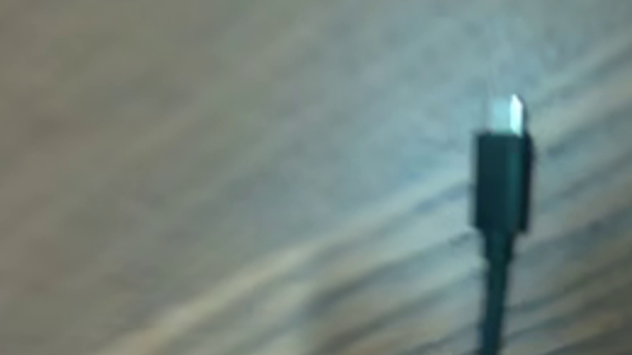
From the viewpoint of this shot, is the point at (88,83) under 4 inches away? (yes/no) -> No
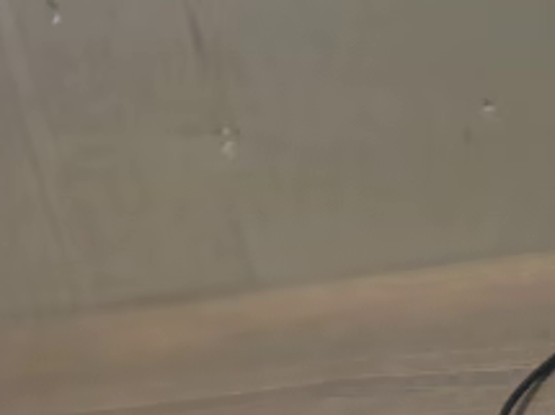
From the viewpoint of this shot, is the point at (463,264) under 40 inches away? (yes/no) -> Yes
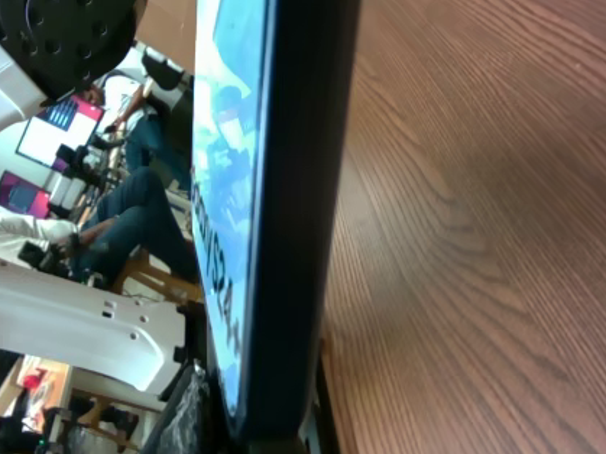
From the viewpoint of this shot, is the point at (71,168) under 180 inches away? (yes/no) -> Yes
